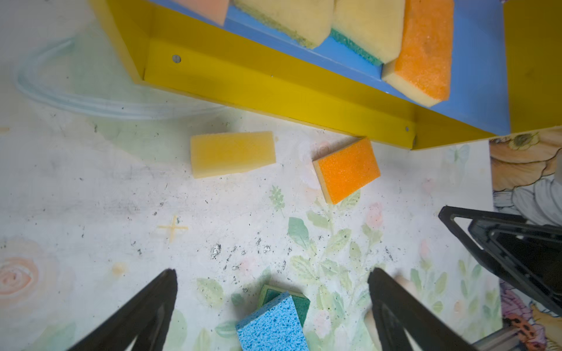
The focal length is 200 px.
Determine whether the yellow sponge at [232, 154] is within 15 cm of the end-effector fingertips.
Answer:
yes
